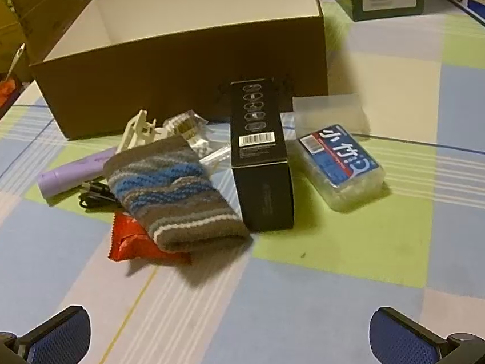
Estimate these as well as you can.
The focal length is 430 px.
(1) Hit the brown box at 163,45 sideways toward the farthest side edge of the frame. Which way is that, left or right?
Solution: Right
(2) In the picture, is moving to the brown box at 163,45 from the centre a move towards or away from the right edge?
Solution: Away from
